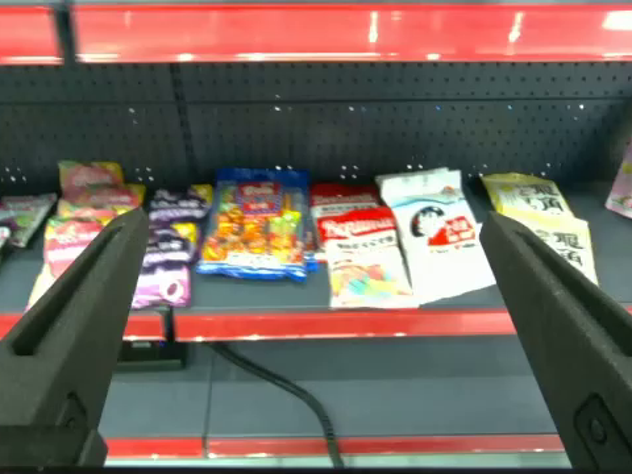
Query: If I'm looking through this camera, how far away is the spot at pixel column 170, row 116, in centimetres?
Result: 70.0
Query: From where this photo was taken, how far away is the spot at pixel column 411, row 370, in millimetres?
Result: 992
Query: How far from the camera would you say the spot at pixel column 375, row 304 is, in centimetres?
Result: 62.7
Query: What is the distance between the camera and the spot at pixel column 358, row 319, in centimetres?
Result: 62.7
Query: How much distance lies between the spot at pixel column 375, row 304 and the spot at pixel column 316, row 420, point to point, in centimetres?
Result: 40.3
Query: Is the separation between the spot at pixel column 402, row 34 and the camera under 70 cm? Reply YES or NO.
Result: YES
